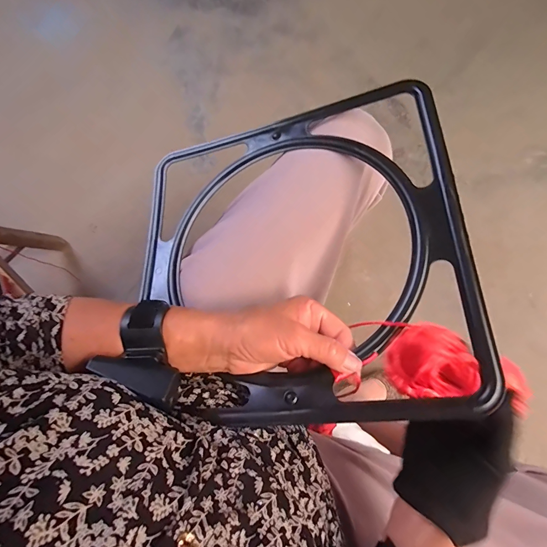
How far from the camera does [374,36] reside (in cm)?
108.7

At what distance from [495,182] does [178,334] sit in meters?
0.976

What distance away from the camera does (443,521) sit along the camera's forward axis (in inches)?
10.75

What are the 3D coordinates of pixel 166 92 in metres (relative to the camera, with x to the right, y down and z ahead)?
(-0.313, -0.527, 1.016)

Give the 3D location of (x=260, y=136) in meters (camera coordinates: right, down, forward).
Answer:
(-0.016, -0.160, 0.409)

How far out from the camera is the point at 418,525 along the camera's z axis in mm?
286

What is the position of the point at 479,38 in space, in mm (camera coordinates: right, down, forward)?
(646, -735, 1093)

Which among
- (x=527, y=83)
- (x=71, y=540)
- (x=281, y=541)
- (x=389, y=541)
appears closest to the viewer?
(x=71, y=540)

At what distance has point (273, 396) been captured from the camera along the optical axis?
0.966 ft

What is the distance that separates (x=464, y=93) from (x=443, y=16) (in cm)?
29.8

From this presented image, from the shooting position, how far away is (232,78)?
103.7cm

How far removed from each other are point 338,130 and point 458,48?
3.300 feet

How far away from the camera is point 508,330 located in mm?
820

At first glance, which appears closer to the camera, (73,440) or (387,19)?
(73,440)

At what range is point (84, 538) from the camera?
0.513 feet

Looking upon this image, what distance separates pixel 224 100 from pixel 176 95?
13.9cm

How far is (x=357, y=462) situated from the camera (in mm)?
407

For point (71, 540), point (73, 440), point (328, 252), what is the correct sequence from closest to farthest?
1. point (71, 540)
2. point (73, 440)
3. point (328, 252)

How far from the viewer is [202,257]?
14.79 inches

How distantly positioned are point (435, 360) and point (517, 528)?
10.47 inches

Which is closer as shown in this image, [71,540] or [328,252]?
[71,540]

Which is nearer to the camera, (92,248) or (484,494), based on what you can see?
(484,494)

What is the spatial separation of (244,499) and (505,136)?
1143mm
